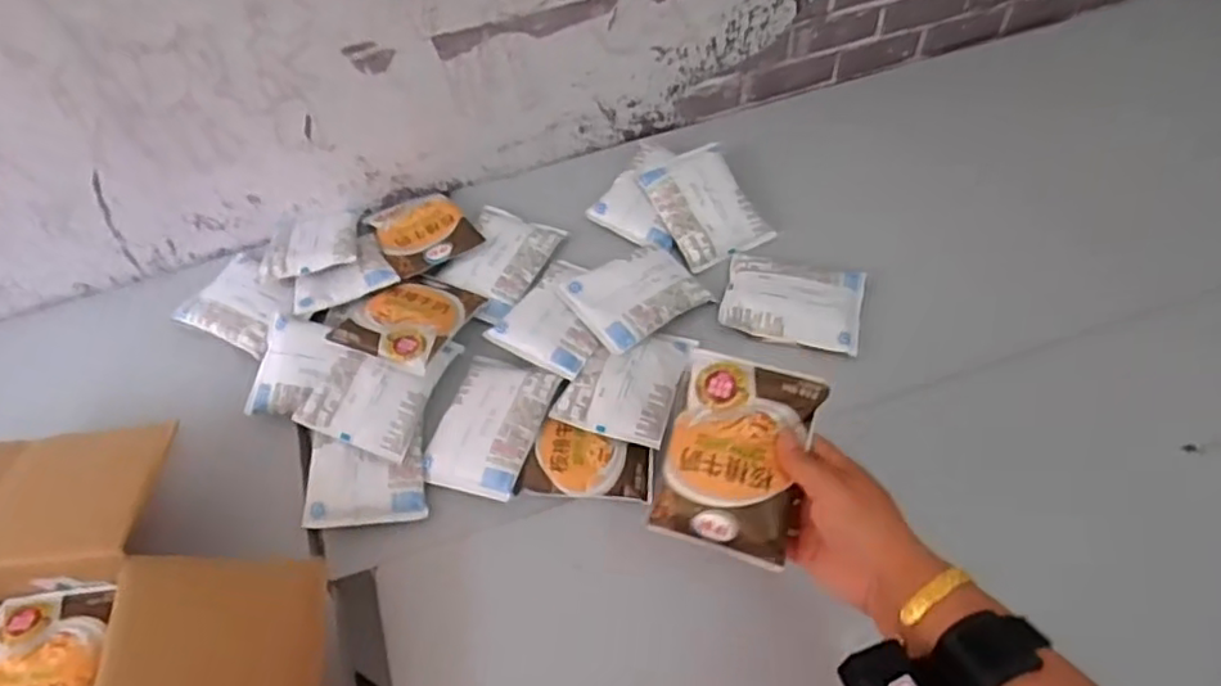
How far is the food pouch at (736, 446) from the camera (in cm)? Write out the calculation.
Opposite edges: (759, 363), (713, 545)
Actual size ~ 12.8 cm
Apparent size = sqrt((759 - 713)**2 + (545 - 363)**2) = 188 px
Focal length ~ 780 px
Distance from the camera = focal length * actual size / apparent size = 780 * 12.8 / 188 = 53.1 cm
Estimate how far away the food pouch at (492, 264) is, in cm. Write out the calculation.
Opposite edges: (547, 225), (478, 318)
Actual size ~ 11.9 cm
Apparent size = sqrt((547 - 478)**2 + (318 - 225)**2) = 116 px
Distance from the camera = focal length * actual size / apparent size = 780 * 11.9 / 116 = 80.0 cm
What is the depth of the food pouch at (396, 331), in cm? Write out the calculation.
Opposite edges: (327, 337), (485, 300)
Actual size ~ 15.4 cm
Apparent size = sqrt((485 - 327)**2 + (337 - 300)**2) = 162 px
Distance from the camera = focal length * actual size / apparent size = 780 * 15.4 / 162 = 74.1 cm
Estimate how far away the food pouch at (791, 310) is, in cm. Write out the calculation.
Opposite edges: (723, 293), (860, 315)
Actual size ~ 13.4 cm
Apparent size = sqrt((860 - 723)**2 + (315 - 293)**2) = 139 px
Distance from the camera = focal length * actual size / apparent size = 780 * 13.4 / 139 = 75.2 cm
